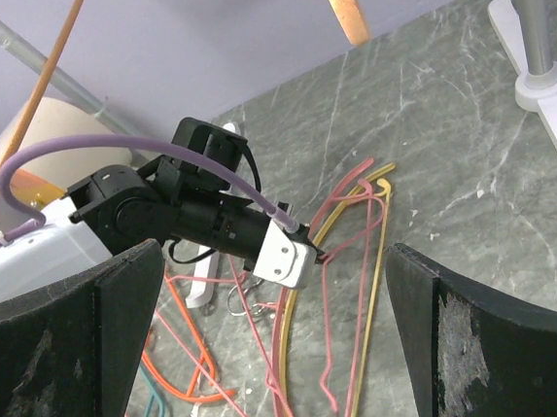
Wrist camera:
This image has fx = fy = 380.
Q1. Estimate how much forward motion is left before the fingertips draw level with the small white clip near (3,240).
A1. 9.3 cm

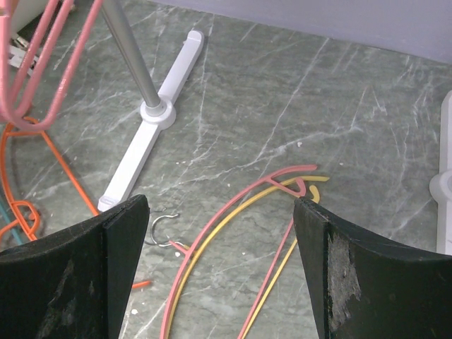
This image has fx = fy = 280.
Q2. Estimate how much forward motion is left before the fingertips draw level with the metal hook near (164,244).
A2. 9.4 cm

